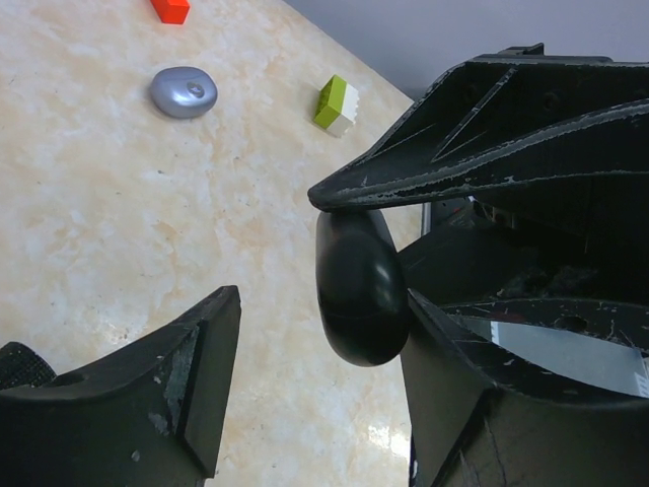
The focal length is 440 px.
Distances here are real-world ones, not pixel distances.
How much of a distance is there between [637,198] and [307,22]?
0.589 m

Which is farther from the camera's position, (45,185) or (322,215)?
(45,185)

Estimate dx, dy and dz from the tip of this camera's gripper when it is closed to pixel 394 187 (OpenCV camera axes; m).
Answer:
(0.024, -0.036, -0.021)

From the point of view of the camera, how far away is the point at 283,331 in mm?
378

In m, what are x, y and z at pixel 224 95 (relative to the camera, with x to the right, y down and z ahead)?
(-0.107, -0.157, 0.463)

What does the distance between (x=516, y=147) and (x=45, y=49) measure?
40.2 cm

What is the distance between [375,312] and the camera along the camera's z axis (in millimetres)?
113

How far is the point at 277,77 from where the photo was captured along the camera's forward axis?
529 millimetres

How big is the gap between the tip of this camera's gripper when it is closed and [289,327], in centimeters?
24.3

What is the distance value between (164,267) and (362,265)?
0.263 metres

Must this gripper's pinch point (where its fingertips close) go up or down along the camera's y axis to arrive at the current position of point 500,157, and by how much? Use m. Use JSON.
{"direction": "up", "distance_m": 0.043}

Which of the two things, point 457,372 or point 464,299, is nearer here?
point 457,372

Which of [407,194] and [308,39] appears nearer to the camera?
[407,194]

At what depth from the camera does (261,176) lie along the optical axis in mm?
442

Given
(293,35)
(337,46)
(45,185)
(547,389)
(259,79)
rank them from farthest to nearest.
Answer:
(337,46)
(293,35)
(259,79)
(45,185)
(547,389)

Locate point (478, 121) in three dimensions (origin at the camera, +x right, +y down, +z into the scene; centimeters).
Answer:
(4.9, -3.9, 14.1)

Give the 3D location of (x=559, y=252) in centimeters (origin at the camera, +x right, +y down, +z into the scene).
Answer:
(8.6, 0.3, 16.1)

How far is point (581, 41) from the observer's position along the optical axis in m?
0.663

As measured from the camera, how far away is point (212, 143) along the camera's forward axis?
424mm

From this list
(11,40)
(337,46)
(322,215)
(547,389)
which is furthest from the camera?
(337,46)

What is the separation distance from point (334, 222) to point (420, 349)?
0.149 ft

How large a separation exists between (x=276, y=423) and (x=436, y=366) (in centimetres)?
27.4

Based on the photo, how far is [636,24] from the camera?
24.97 inches

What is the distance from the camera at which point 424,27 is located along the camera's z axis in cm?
68.3

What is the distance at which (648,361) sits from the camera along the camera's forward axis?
2.488 ft

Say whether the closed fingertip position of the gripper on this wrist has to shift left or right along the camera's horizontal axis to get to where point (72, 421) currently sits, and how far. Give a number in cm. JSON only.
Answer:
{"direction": "left", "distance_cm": 2.6}

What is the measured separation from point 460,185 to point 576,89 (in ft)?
0.150
